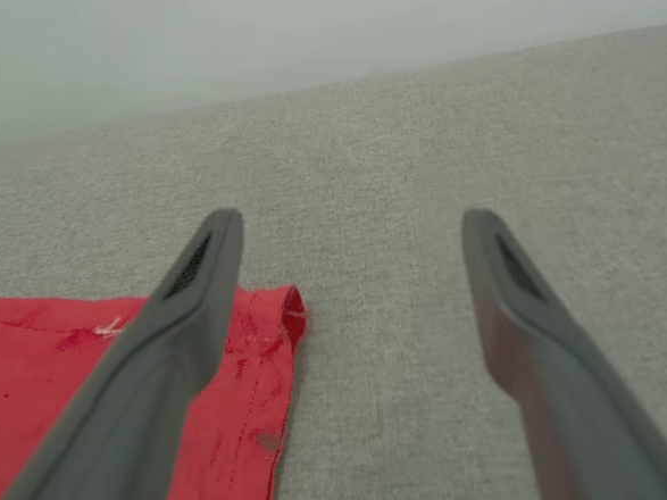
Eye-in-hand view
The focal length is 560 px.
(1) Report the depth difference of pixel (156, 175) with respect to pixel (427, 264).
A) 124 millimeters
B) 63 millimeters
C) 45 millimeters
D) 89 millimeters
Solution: D)
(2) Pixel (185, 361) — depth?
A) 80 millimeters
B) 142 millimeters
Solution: A)
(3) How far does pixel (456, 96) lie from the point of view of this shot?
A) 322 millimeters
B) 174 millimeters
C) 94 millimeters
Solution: A)
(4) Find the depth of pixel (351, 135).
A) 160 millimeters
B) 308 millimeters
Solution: B)
